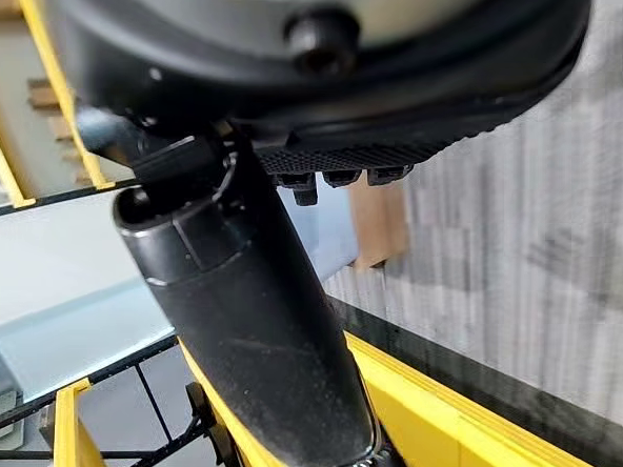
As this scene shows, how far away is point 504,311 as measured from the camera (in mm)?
695

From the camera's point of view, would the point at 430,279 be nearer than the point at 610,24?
No

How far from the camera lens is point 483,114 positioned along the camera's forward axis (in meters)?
0.067

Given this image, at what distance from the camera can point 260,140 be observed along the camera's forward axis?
0.072 m

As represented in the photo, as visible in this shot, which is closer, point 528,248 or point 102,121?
point 102,121

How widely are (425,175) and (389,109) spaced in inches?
28.81

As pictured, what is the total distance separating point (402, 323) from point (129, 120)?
994 mm

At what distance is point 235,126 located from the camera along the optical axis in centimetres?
6.6

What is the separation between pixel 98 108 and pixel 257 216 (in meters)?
0.037

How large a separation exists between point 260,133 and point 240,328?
0.142ft

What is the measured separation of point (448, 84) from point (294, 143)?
0.033 metres

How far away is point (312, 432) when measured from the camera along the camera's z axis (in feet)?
0.273

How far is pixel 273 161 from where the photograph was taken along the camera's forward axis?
96 millimetres

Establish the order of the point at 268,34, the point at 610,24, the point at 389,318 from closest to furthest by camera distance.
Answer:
the point at 268,34 < the point at 610,24 < the point at 389,318

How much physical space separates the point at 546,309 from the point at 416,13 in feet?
2.465

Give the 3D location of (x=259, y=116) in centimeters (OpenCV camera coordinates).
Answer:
(-1.0, -2.3, 6.3)

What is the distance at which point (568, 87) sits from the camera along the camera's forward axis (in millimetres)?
502

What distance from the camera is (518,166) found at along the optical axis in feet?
1.941

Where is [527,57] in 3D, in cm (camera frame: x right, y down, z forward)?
(3.7, -3.0, 5.7)

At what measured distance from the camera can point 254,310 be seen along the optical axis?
0.069 metres

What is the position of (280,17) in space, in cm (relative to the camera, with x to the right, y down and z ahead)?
(-0.5, -3.1, 4.7)

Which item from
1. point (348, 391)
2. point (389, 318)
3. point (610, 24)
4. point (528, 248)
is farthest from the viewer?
point (389, 318)

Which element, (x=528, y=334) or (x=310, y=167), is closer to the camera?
(x=310, y=167)
